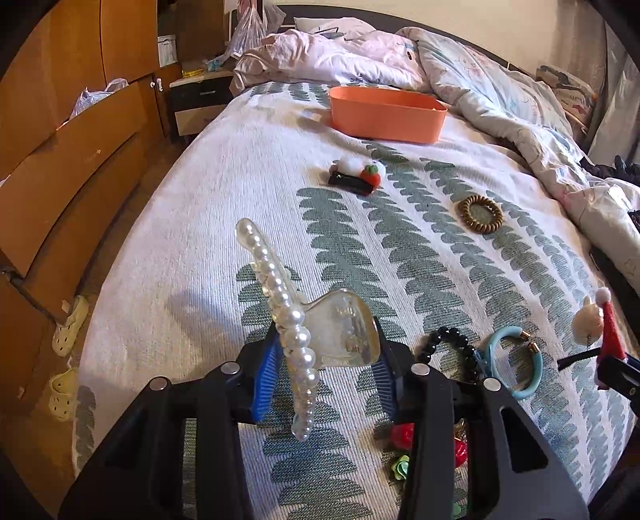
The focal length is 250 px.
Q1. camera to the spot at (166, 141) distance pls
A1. 119.5 centimeters

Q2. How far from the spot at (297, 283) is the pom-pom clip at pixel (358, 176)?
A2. 13.6 centimeters

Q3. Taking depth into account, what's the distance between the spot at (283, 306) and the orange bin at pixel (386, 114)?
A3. 35.1 centimeters

